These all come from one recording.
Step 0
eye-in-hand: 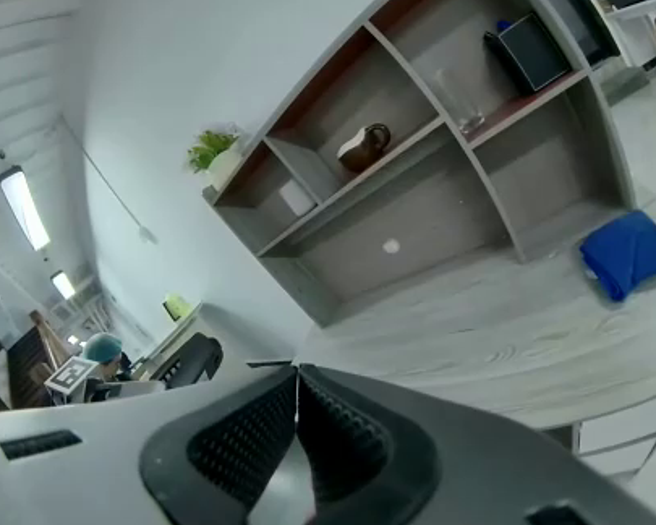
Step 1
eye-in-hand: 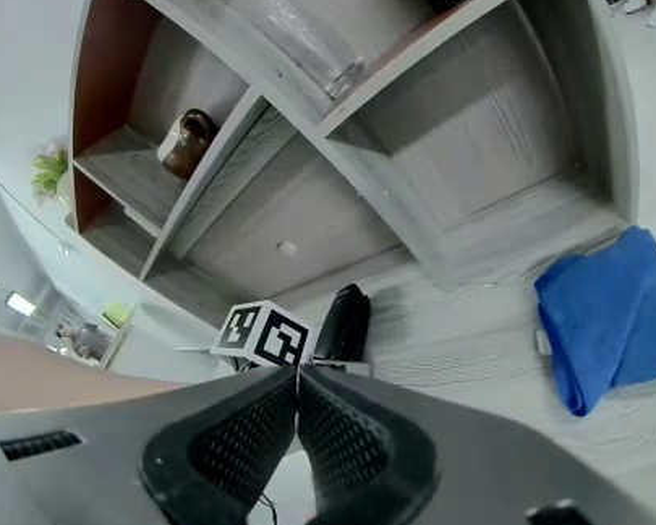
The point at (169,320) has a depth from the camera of 57 in.
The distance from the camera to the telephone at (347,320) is 14 in.
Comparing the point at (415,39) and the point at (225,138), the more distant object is the point at (225,138).
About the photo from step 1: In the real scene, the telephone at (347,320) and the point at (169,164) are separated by 14 in, point to point.
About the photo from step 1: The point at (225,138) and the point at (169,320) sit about 65 in from each other.
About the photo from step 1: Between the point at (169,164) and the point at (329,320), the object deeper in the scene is the point at (329,320).
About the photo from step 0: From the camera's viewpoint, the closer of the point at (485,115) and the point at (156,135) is the point at (485,115).
